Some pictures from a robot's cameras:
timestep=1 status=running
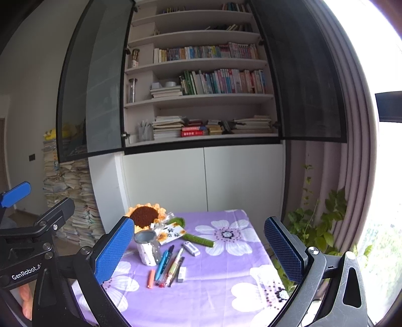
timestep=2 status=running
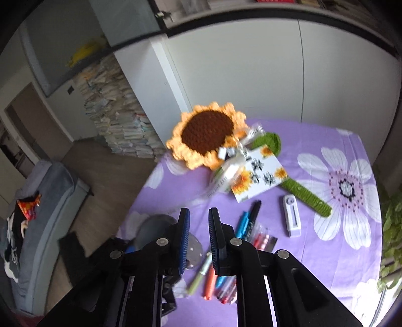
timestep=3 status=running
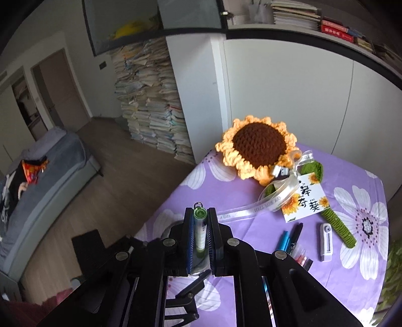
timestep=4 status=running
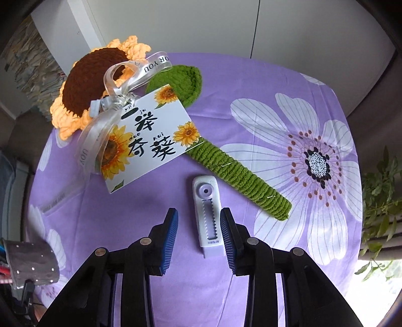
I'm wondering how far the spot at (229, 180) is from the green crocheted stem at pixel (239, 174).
A string stretched from the green crocheted stem at pixel (239, 174) to the spot at (229, 180) would measure 0.4 in.
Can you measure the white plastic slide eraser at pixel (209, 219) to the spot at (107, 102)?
Between the white plastic slide eraser at pixel (209, 219) and the spot at (107, 102), the distance is 6.7 in.
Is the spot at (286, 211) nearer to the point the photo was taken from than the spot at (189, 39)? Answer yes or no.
yes
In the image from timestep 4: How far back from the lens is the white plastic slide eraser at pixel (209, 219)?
In camera coordinates, the white plastic slide eraser at pixel (209, 219) has a depth of 5.2 in.
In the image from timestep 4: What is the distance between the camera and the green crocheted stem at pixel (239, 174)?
The green crocheted stem at pixel (239, 174) lies at roughly 5.3 in from the camera.
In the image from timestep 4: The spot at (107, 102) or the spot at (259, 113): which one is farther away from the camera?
Comparing the spot at (259, 113) and the spot at (107, 102), the more distant object is the spot at (259, 113).
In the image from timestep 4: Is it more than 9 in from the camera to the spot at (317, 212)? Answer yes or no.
no
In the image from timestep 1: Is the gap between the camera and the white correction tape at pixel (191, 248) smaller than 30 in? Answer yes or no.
yes
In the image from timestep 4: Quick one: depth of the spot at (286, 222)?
The range from the camera to the spot at (286, 222) is 5.5 in.
